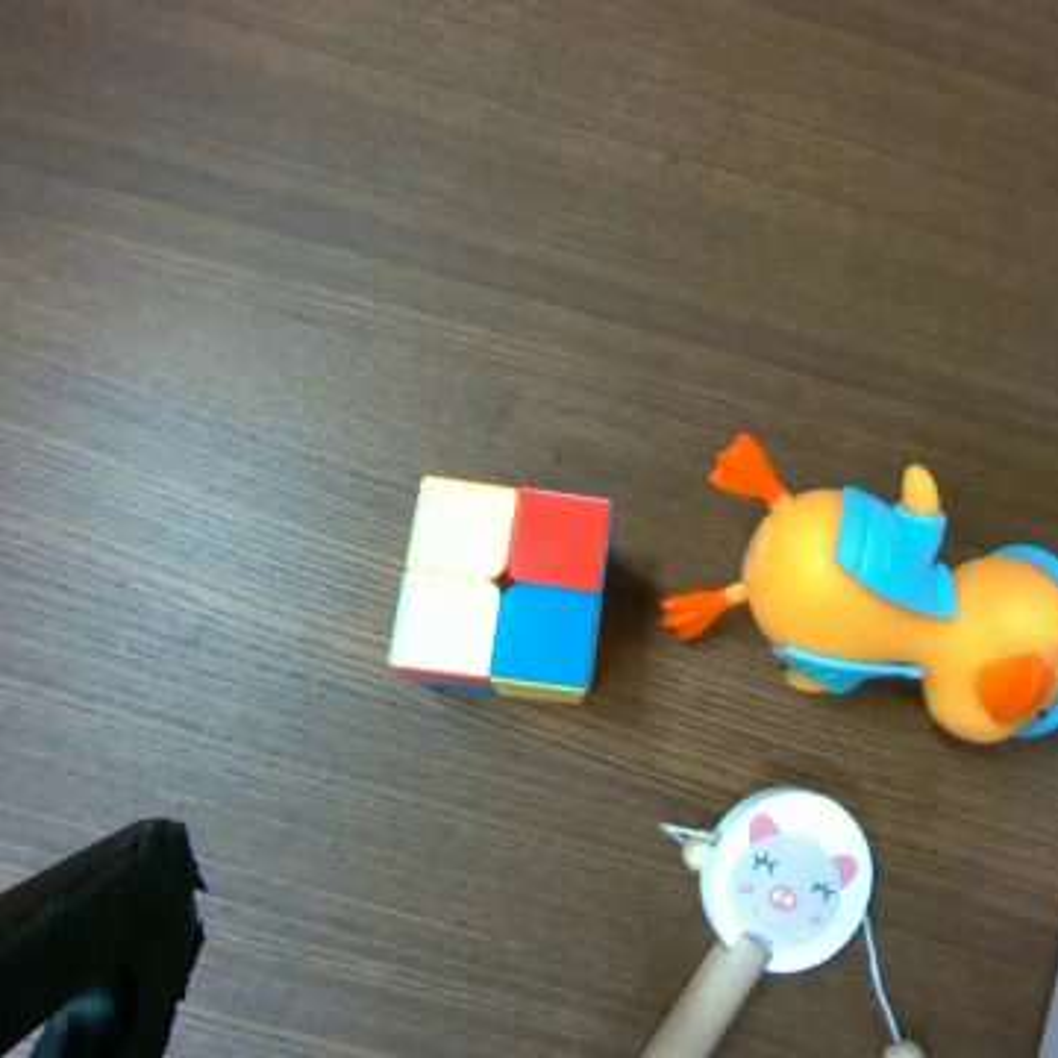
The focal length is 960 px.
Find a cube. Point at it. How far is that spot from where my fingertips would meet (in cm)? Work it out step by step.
Where the fingertips would meet: pixel (646, 868), depth ≈ 9.5 cm
Cube: pixel (548, 615), depth ≈ 23.8 cm
Ahead = object depth - fingertip depth = 23.8 - 9.5 = 14.3 cm
Right of the fingertips ≈ -2.6 cm
Down from the fingertips ≈ -1.3 cm
Total distance = sqrt(ahead^2 + right^2 + down^2) = sqrt(14.3^2 + (-2.6)^2 + (-1.3)^2) = 14.6 cm
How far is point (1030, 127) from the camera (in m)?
0.355
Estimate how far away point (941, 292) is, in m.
0.333
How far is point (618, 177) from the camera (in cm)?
32.9
